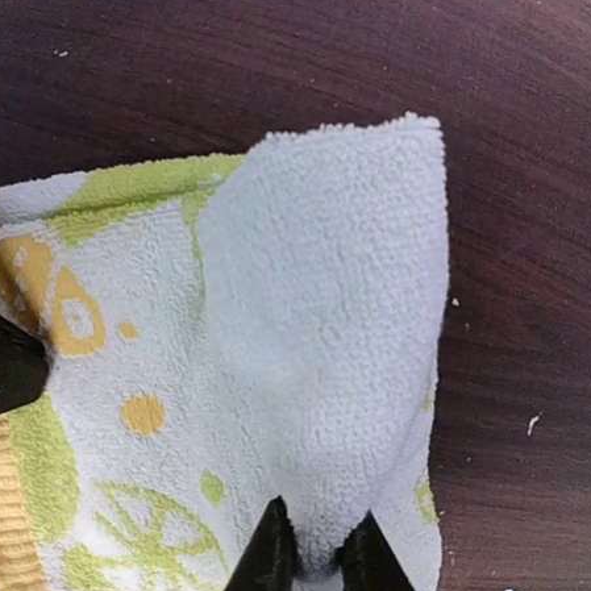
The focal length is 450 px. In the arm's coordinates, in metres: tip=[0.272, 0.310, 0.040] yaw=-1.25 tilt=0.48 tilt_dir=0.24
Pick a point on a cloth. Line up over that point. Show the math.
Cloth: at (234, 312)
Going straight down, the gripper lands at: (317, 516)
Error right in the picture ~ -0.017 m
Error up in the picture ~ 0.048 m
Picture right, in the arm's axes = (cos(yaw), sin(yaw)) = (cos(-1.25), sin(-1.25)) = (0.315, -0.949)
Picture up, in the arm's axes = (-sin(yaw), cos(yaw)) = (0.949, 0.315)
Move = error right * picture right + error up * picture up = -0.017 * (0.315, -0.949) + 0.048 * (0.949, 0.315) = (0.040, 0.031) m
Target = tip + move = (0.272, 0.310) + (0.040, 0.031) = (0.312, 0.341) m
Length of the move = sqrt(0.040**2 + 0.031**2) = 0.051 m
Lined up already (within 0.02 m)? 0.051 >= 0.02, so no
